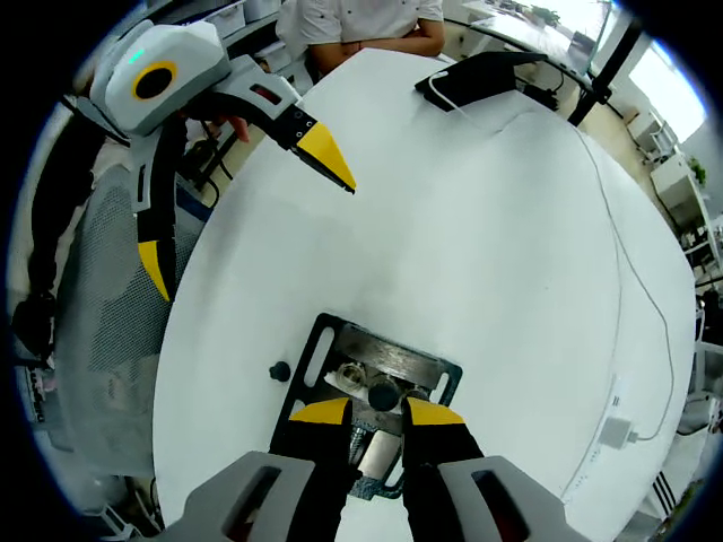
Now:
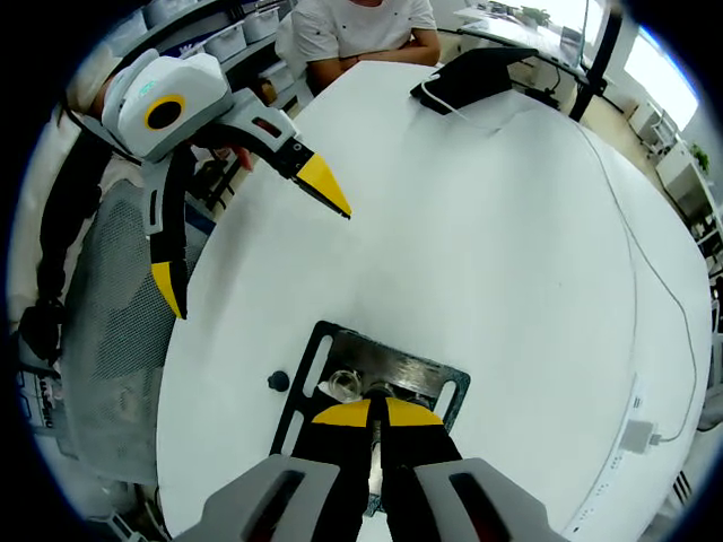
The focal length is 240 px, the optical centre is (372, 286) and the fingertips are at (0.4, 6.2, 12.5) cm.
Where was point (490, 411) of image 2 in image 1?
[480, 402]
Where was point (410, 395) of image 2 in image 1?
[410, 387]
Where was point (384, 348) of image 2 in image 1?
[385, 342]
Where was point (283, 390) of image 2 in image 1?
[284, 380]
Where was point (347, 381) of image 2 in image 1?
[350, 373]
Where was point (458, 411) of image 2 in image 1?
[450, 401]
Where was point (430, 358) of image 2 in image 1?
[428, 352]
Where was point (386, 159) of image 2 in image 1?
[388, 153]
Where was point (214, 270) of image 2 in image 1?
[209, 256]
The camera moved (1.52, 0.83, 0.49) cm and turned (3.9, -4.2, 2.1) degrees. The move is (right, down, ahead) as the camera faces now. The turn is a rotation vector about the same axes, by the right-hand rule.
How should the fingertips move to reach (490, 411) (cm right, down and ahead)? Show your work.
Match in image 1: (480, 402)
Lens distortion: too large to triangulate
Estimated depth ≈ 16.8 cm
Right of the camera ≈ 10.2 cm
Down from the camera ≈ 10.8 cm
Offset = (right, down, depth) − fingertips = (10.2, 10.8, 16.8) − (0.4, 6.2, 12.5) = (9.8, 4.6, 4.3) cm
Would the fingertips close on that exact spot? no
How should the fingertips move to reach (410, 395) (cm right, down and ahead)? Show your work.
Match in image 1: (410, 387)
Lens distortion: small
Corrected for the turn = (410, 387) rotated by (-3.9, 4.2, -2.1) degrees = (434, 407)
Disparity in x = 434 − 410 = 24 px
Pixels from centre = 434 − 372 = 62 px
Depth = (focal length × move right − pixels from centre × move ahead) / disparity = (240 × 1.52 − 62 × 0.49) / 24 = (364.8 − 30.38) / 24 = 334.42 / 24 = 13.9 cm
Right of the camera ≈ 2.4 cm
Down from the camera ≈ 7.0 cm
Offset = (right, down, depth) − fingertips = (2.4, 7.0, 13.9) − (0.4, 6.2, 12.5) = (2.0, 0.8, 1.4) cm
Would the fingertips close on that exact spot? maybe
